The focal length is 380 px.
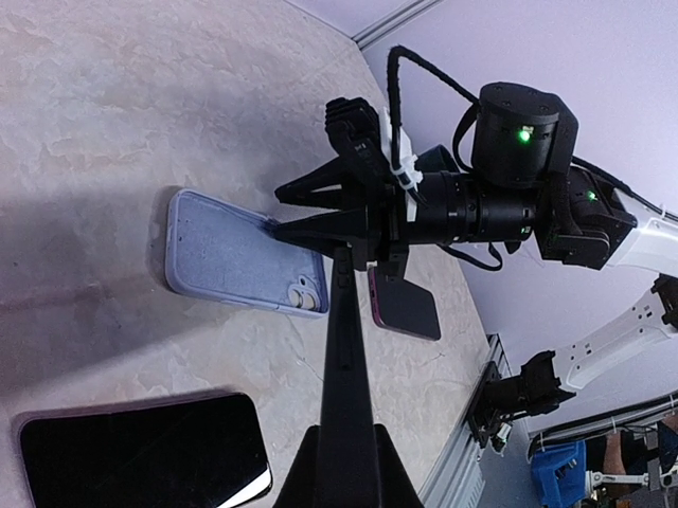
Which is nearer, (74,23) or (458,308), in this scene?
(74,23)

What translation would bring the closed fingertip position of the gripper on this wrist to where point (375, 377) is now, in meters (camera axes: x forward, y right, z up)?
(0.259, 0.033, -0.070)

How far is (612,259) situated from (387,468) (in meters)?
0.303

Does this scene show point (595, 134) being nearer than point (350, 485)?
No

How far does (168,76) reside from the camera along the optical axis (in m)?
0.272

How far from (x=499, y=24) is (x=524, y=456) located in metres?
0.927

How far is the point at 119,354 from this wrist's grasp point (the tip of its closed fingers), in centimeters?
14.7

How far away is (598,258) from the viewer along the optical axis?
261 millimetres

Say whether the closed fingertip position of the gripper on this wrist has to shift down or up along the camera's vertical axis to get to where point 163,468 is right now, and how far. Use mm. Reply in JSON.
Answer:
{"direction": "down", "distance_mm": 63}

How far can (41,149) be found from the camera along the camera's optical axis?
0.168 meters

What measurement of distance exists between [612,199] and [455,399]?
345mm

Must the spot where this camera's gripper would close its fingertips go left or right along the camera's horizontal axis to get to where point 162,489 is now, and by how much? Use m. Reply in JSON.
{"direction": "left", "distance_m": 0.095}

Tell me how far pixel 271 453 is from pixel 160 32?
0.367 metres

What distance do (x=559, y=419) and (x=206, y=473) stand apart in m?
0.824

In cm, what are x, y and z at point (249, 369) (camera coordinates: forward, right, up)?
(24.3, -6.2, -7.9)

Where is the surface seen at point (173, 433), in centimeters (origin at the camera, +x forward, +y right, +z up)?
(17.5, -9.1, -9.8)

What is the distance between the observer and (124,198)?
210mm

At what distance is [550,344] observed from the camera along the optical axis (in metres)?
0.698

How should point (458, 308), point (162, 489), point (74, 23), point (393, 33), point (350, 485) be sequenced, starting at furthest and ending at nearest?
1. point (393, 33)
2. point (458, 308)
3. point (74, 23)
4. point (162, 489)
5. point (350, 485)

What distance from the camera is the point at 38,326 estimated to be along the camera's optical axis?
143 mm

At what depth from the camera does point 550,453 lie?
2.228 ft

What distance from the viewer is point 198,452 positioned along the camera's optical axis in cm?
18.1

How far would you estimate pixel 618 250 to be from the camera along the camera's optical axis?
25.8cm

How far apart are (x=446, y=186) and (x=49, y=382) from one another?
0.279m

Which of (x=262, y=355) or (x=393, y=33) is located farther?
(x=393, y=33)

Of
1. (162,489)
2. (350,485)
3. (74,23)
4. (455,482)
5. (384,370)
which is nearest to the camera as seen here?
(350,485)

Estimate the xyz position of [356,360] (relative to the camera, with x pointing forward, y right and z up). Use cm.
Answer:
(9.4, 0.4, -2.7)
